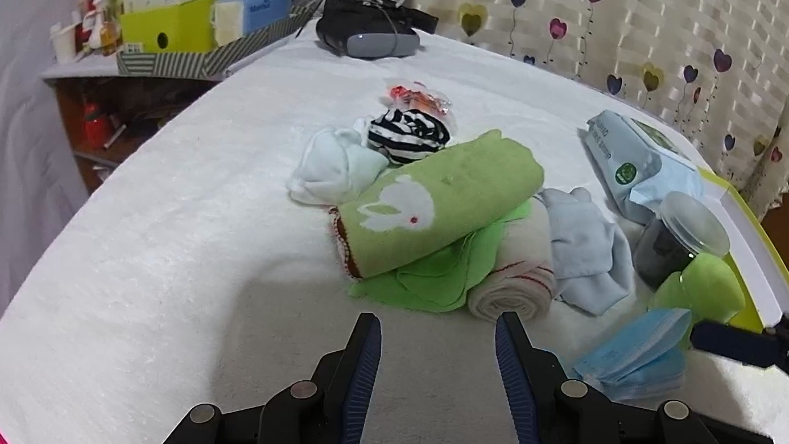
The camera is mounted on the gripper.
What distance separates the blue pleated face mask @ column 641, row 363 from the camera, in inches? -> 6.0 in
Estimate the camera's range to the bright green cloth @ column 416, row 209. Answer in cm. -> 16.9 cm
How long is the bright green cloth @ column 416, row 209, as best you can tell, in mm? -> 106 mm
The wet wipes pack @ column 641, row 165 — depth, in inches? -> 11.0 in
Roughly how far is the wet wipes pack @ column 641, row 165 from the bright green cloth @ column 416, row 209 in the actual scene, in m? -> 0.233 m
